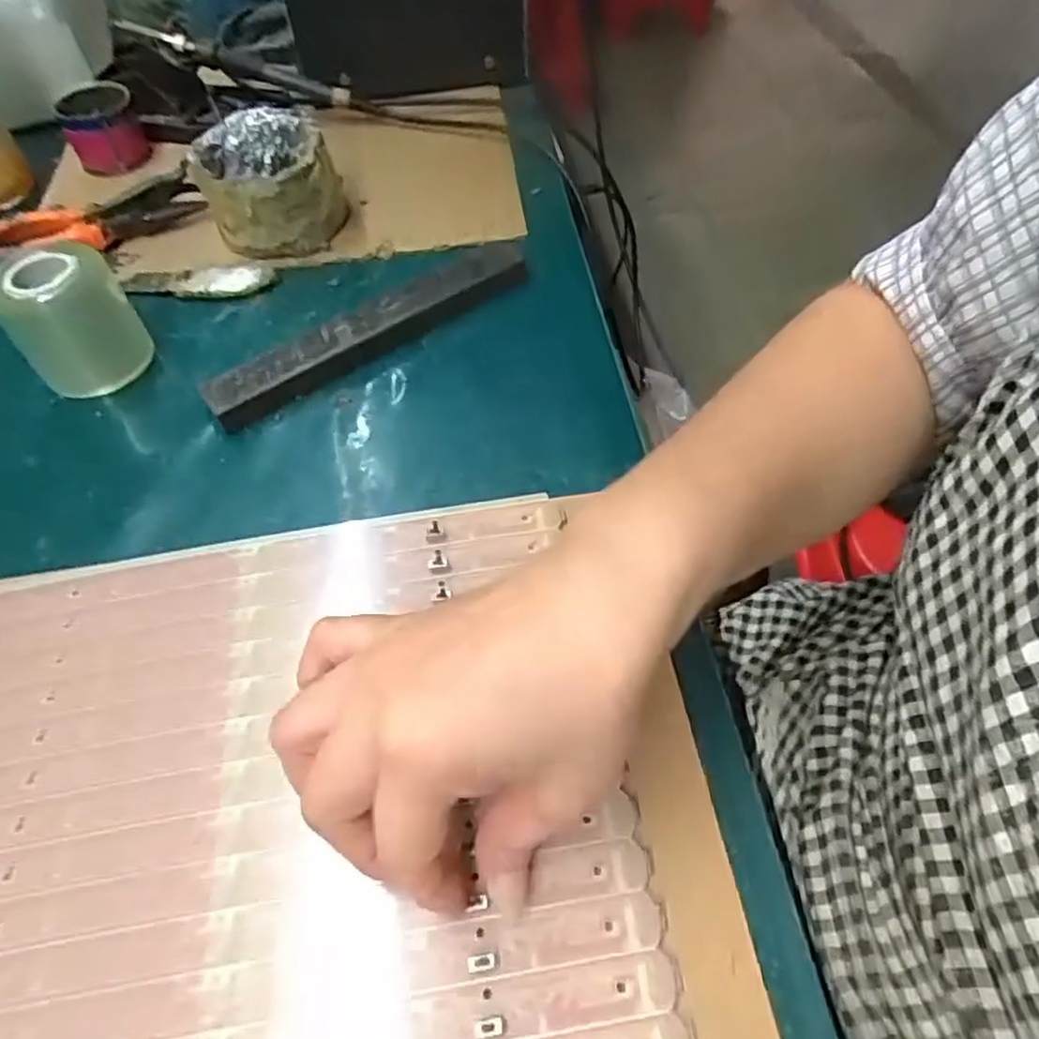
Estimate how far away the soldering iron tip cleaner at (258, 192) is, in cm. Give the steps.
Edge pixels: (237, 110), (302, 256)
Real size ≈ 10.7 cm
Apparent size = √((302 − 237)² + (256 − 110)²) = 160 px
Focal length ≈ 710 px
Depth = focal length × real size ÷ apparent size = 710 × 10.7 ÷ 160 = 47.5 cm
